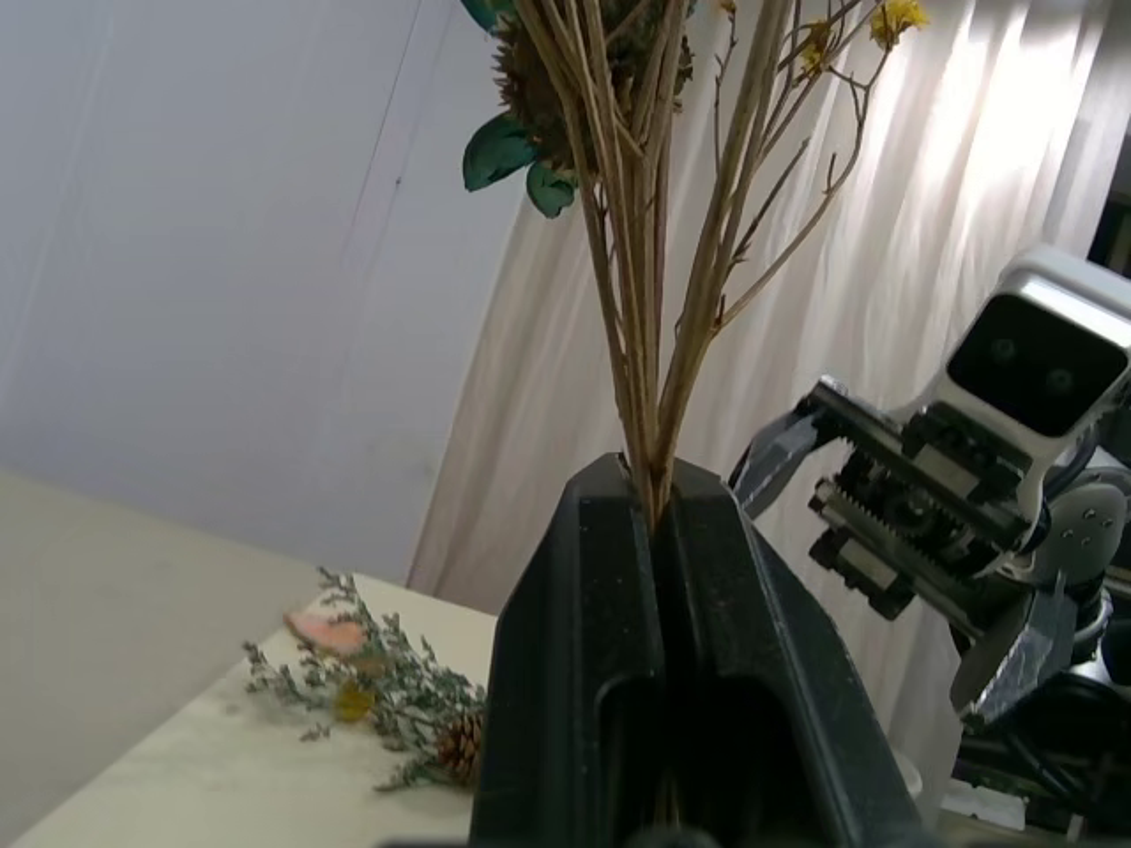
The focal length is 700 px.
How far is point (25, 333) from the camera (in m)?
0.685
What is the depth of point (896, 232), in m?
1.427
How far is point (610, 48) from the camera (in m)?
0.085
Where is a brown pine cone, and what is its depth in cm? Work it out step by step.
Pixel: (456, 742)
Edges: (459, 716), (459, 783)
Size in pixels = 783 - 716 = 67 px
Real size ≈ 3.9 cm
Depth = focal length × real size / size in pixels = 700 × 3.9 / 67 = 40.7 cm
